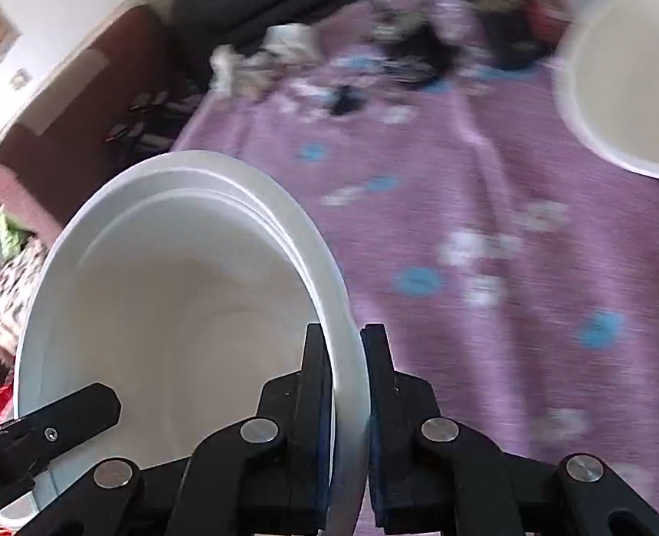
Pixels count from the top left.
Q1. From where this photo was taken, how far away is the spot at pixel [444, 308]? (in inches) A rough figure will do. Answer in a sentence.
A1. Looking through the camera, the spot at pixel [444, 308] is about 10 in away.

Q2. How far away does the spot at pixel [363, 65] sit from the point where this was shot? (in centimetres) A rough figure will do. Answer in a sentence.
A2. Measured from the camera, the spot at pixel [363, 65] is 46 cm away.

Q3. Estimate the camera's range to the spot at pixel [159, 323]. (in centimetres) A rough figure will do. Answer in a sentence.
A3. From the viewpoint of this photo, the spot at pixel [159, 323] is 18 cm away.

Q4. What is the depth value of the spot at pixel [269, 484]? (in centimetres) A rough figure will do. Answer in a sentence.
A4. In this image, the depth of the spot at pixel [269, 484] is roughly 7 cm.

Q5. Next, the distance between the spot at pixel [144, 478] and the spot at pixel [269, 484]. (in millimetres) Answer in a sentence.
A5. The spot at pixel [144, 478] and the spot at pixel [269, 484] sit about 22 mm from each other.

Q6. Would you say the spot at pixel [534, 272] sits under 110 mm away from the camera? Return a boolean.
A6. false

